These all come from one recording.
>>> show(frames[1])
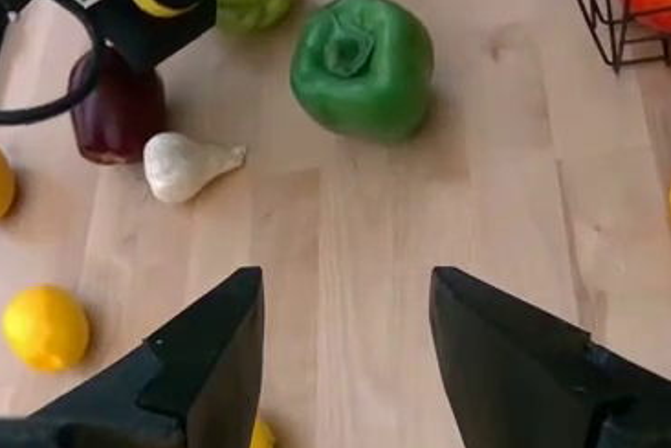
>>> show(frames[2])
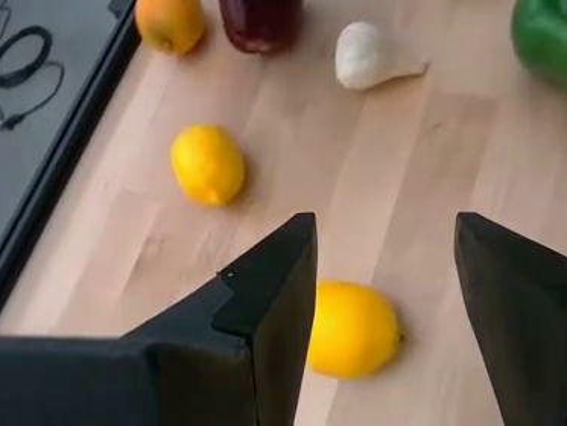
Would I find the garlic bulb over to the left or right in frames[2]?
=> right
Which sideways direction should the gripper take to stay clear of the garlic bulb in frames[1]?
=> right
